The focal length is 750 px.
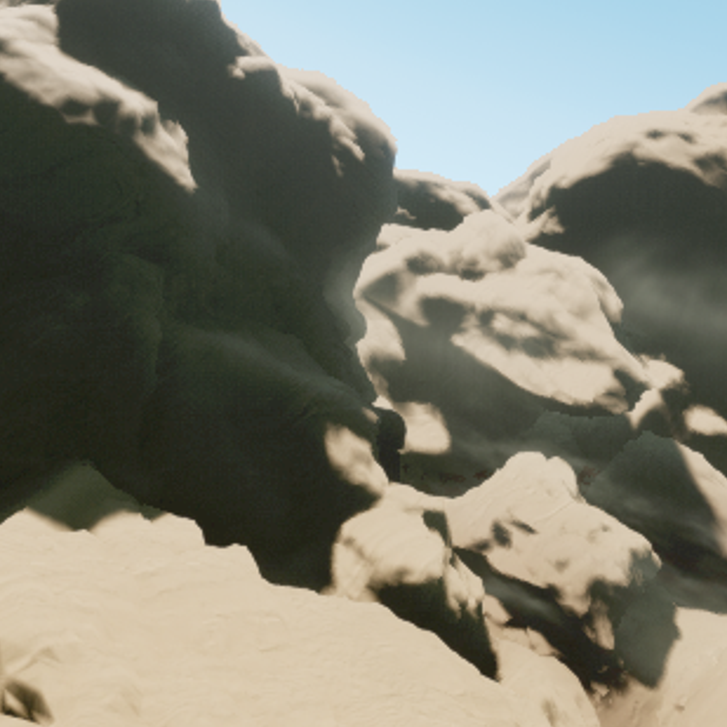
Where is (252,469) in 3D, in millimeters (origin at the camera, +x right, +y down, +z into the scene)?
(-5693, 5259, 44991)

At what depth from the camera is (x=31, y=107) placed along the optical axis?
39.9 metres

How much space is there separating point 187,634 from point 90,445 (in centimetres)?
1347

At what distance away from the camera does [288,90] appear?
199 feet

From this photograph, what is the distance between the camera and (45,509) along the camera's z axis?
104 feet

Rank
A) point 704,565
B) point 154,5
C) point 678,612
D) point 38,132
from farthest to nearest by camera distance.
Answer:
point 704,565 > point 678,612 > point 154,5 > point 38,132

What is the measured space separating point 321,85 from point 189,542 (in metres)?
46.2

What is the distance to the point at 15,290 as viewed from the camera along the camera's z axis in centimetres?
4042

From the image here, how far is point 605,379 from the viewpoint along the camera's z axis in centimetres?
7661

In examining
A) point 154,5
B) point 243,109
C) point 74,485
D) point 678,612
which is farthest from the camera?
point 678,612

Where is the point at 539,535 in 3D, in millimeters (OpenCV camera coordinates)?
(13922, 12634, 60301)

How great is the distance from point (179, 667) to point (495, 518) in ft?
126

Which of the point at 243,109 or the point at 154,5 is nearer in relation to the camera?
the point at 154,5

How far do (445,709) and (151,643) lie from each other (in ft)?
36.4

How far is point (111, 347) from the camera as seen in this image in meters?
40.2

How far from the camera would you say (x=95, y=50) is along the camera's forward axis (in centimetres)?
4624

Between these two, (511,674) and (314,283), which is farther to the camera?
(314,283)

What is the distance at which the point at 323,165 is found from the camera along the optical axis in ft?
200

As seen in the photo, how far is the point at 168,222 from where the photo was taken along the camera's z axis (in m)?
46.4

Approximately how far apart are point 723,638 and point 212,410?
44741mm

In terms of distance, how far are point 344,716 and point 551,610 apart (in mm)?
31283

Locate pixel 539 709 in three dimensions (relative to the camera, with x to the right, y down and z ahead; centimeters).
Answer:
(933, 1697, 4162)

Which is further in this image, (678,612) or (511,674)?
(678,612)
